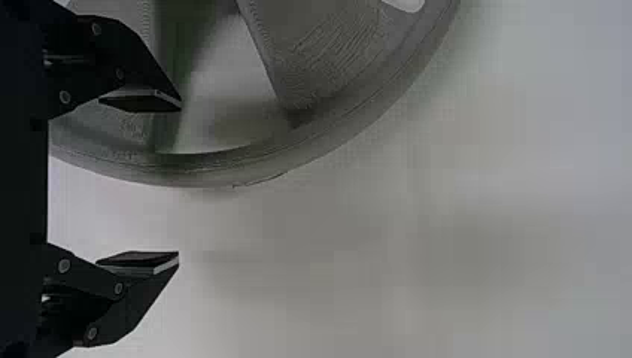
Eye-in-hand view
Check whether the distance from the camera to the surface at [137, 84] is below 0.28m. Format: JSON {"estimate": true}
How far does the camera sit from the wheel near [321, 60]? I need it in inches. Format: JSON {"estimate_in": 7.0}
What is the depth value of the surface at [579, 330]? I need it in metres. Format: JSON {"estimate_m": 0.193}
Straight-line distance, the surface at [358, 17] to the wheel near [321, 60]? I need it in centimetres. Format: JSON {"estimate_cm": 3.1}
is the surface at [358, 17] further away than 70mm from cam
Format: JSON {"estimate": true}
